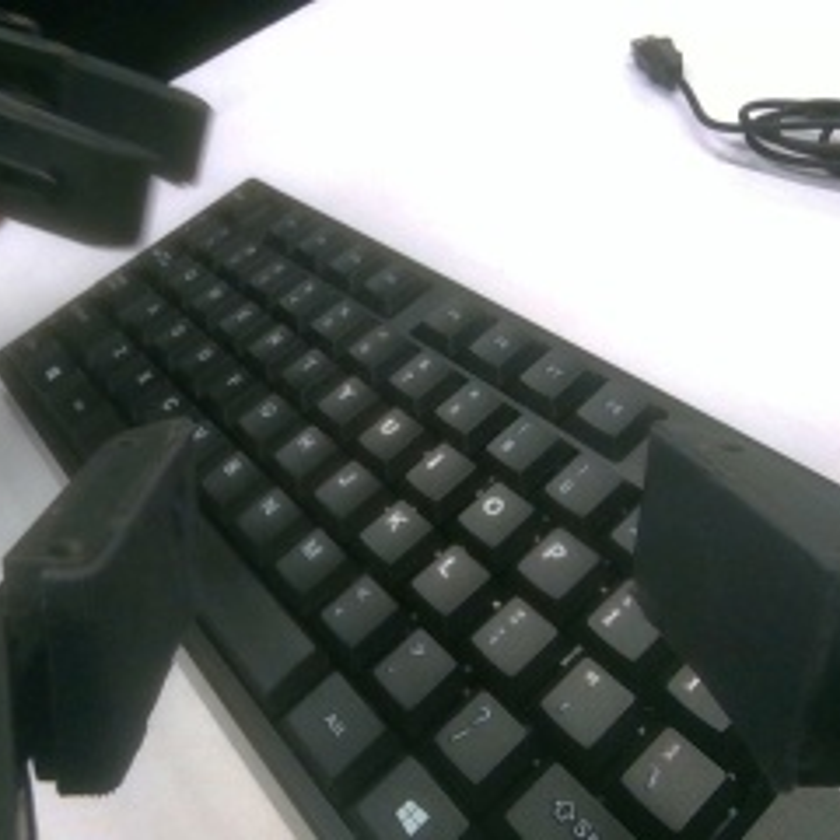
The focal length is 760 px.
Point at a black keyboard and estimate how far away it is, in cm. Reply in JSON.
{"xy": [456, 687], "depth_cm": 15.5}
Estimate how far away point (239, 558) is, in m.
0.195
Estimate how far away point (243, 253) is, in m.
0.275
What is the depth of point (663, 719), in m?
0.142
